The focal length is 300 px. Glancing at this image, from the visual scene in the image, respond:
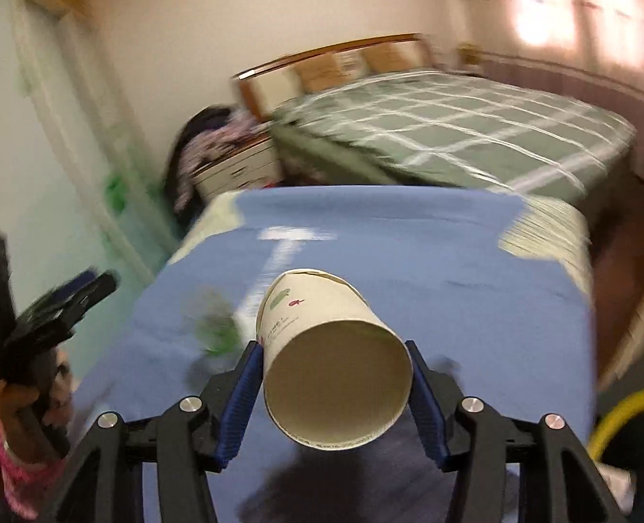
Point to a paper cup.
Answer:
(333, 364)

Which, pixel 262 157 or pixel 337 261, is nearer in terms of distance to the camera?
pixel 337 261

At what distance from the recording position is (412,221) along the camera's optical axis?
0.375 metres

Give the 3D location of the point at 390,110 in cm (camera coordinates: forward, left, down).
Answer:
(151.0, -38.9, -87.8)

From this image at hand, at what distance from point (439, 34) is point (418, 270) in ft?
11.261

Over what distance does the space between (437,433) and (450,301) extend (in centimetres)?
23.2

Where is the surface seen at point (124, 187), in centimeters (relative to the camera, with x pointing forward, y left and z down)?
(128.4, 105.8, -40.5)

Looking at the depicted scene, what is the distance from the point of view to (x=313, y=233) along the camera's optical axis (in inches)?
16.88

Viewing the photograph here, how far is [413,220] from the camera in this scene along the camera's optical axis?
1.231ft

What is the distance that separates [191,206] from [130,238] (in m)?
0.959

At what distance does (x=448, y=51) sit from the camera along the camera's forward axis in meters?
2.489

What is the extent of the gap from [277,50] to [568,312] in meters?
2.618

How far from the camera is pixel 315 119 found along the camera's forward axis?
1.697 metres

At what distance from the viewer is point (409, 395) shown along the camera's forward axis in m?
0.095

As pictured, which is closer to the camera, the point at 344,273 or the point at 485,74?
the point at 344,273

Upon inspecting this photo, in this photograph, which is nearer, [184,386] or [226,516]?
[226,516]

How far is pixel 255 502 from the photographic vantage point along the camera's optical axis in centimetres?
17.9

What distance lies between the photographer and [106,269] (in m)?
0.765
